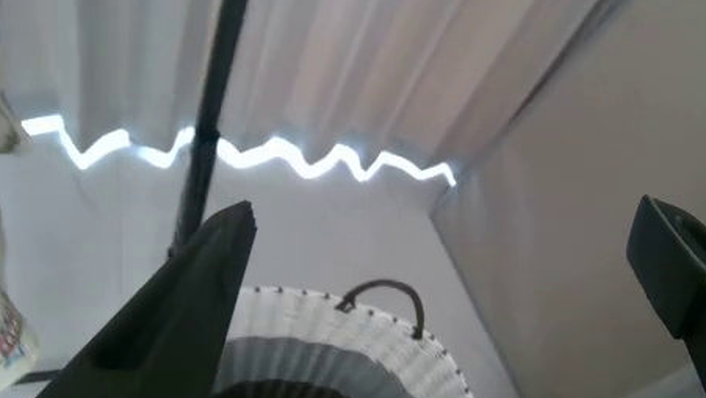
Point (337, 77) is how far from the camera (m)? About 1.341 metres
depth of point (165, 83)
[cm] About 125.5 centimetres
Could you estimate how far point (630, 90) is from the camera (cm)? About 115.1 centimetres
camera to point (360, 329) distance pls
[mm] About 876 millimetres
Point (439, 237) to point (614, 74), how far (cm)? About 72.6 centimetres
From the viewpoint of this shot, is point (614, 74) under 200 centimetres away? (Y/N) Y
